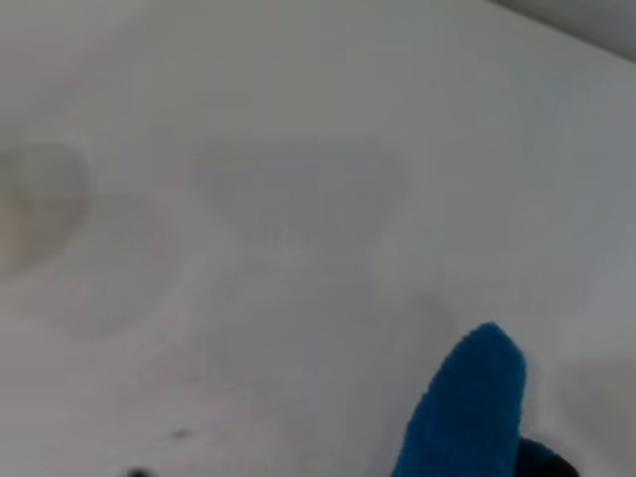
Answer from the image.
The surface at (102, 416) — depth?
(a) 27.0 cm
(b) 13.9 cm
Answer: a
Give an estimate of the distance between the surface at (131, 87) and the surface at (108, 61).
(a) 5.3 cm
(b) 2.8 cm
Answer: b
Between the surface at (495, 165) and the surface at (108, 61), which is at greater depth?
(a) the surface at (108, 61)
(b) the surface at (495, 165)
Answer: a
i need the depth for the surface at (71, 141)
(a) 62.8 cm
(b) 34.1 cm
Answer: b
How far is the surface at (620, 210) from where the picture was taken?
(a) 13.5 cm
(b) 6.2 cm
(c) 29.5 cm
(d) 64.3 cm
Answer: c
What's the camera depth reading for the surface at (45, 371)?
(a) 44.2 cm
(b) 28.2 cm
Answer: b
